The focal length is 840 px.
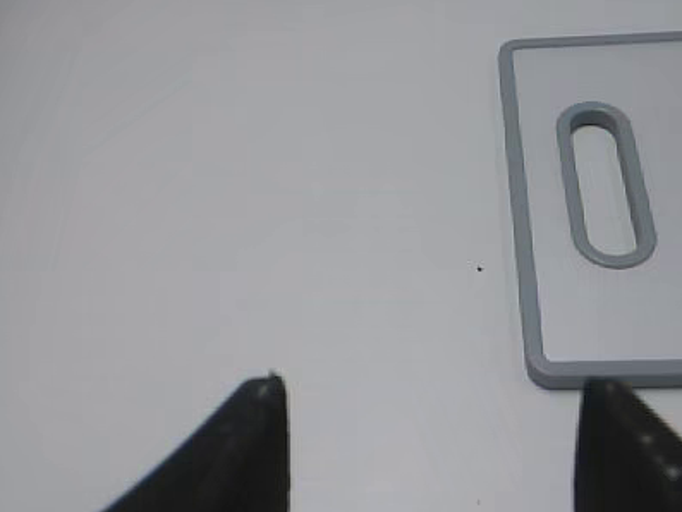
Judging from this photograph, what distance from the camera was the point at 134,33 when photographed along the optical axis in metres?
0.547

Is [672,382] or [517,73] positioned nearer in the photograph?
[672,382]

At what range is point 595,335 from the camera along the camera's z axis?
370mm

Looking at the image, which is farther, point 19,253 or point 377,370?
point 19,253

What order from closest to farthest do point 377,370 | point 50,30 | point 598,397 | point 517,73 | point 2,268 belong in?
1. point 598,397
2. point 377,370
3. point 2,268
4. point 517,73
5. point 50,30

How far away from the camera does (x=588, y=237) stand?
404 millimetres

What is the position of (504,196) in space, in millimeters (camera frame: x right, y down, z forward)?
(85, -31, 431)

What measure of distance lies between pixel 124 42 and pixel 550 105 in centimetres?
27.1

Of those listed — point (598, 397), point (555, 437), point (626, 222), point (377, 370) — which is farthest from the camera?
point (626, 222)

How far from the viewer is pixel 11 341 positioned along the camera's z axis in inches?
16.36

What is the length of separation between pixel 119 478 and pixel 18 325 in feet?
0.329

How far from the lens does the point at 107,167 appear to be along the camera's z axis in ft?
1.567

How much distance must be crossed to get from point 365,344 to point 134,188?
16.3 cm

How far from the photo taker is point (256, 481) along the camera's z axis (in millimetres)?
103

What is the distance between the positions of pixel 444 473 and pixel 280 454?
0.808 feet

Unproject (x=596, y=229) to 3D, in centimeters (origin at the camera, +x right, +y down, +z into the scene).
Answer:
(12.6, -1.3, 40.7)

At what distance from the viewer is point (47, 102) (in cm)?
51.6

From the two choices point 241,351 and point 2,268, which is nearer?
point 241,351

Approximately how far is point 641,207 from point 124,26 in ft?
1.130

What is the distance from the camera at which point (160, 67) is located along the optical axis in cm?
52.3

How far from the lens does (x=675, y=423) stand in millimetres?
348

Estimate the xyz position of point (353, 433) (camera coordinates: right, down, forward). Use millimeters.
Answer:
(5, 76, 364)

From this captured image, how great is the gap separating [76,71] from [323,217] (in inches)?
7.91
